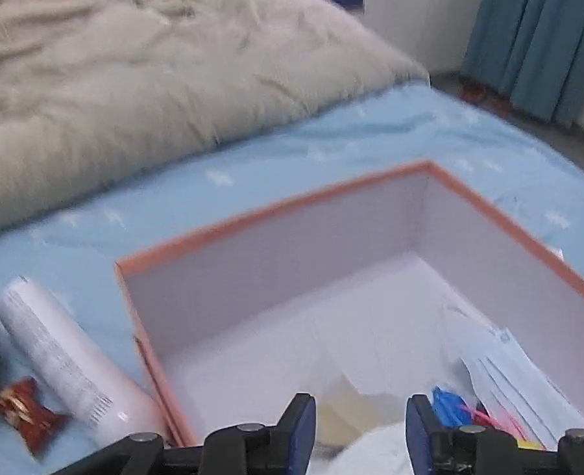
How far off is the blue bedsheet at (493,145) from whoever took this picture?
Roughly 72.4cm.
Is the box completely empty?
No, it has items inside.
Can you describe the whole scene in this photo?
An open box with a pale interior and reddish-brown edges sits on a light blue cloth, holding a few white, blue and other colourful items. A rumpled beige cloth lies behind it, and a white cylindrical object and a small reddish-brown item are to its left. Dark gripper parts show along the bottom edge.
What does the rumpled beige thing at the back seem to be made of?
Fabric
